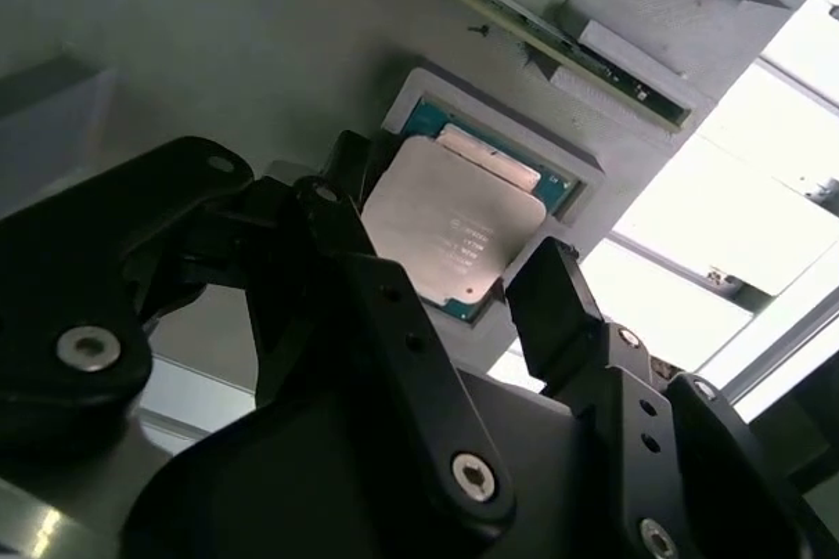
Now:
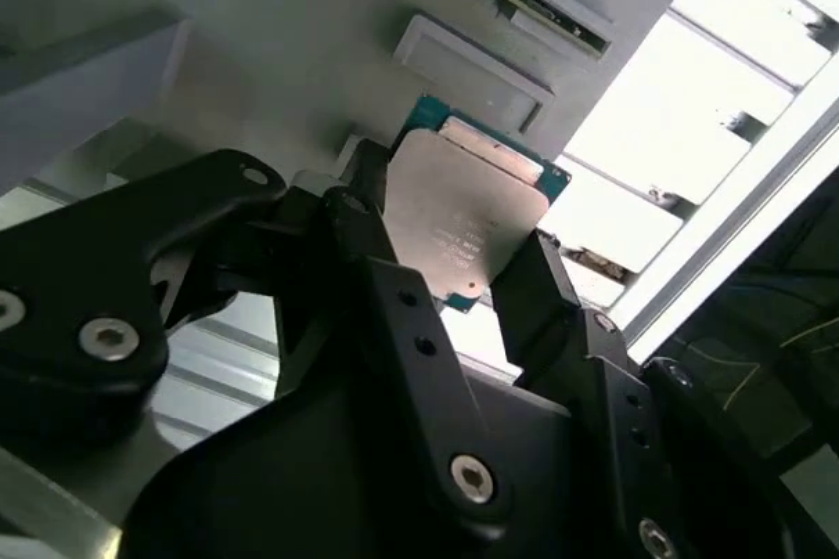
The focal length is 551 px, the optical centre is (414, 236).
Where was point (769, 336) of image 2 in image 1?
hidden
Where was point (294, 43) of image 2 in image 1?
[254, 101]
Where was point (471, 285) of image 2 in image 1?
moved
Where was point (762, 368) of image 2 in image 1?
hidden
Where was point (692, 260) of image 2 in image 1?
[763, 357]
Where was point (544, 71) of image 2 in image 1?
[586, 136]
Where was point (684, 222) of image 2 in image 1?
[755, 314]
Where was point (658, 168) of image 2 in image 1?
[727, 250]
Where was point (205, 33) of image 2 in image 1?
[136, 89]
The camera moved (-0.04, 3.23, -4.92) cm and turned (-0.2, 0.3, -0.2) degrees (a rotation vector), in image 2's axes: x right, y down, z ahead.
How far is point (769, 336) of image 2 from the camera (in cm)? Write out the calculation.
Same point in image 1: hidden, so can't triangulate
Depth ≈ 127.0 cm
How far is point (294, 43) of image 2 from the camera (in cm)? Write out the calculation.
Same point in image 1: (254, 101)
Lens distortion: small
Corrected for the turn = (254, 101) rotated by (0.2, -0.3, 0.2) degrees = (251, 98)
Parallax in y = 98 - 43 = 55 px
Pixels from centre = 98 - 236 = -138 px
Depth = (focal length · move down - pixels from centre · move ahead) / parallax = (551 · 3.23 - (-138) · (-4.92)) / 55 = (1779.73 - 678.96) / 55 = 1100.77 / 55 = 20.0 cm
